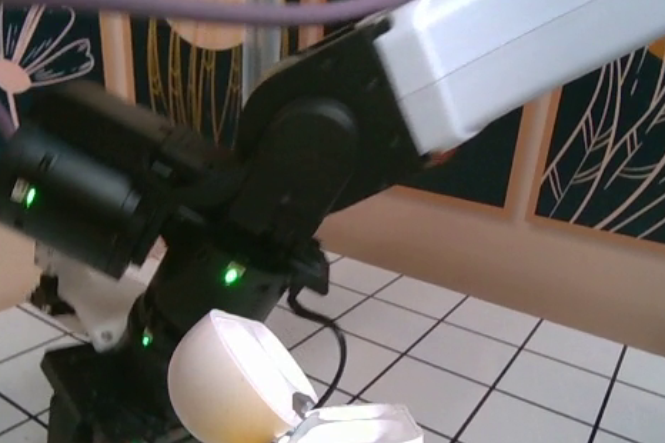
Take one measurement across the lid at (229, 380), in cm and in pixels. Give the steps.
Physical span ≈ 2.0 cm
Edge pixels: (188, 332), (277, 436)
Apparent span = sqrt((277 - 188)^2 + (436 - 332)^2) = 137 px
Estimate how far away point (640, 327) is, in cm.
72.0
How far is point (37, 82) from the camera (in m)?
0.61
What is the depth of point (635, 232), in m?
0.69
